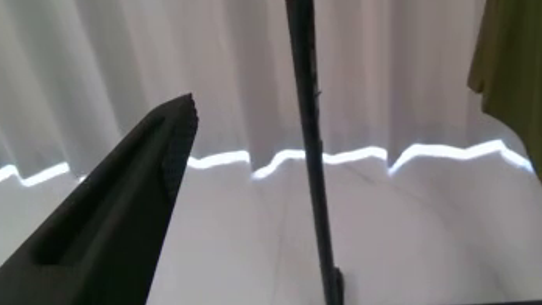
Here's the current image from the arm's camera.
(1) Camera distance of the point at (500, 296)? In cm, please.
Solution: 109.1 cm
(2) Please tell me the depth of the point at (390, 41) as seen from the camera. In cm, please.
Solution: 132.8 cm
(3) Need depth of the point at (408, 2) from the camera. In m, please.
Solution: 1.273 m
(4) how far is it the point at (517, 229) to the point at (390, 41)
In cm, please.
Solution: 59.8 cm
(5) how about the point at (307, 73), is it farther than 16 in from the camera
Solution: yes
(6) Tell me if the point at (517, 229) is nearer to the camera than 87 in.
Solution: yes
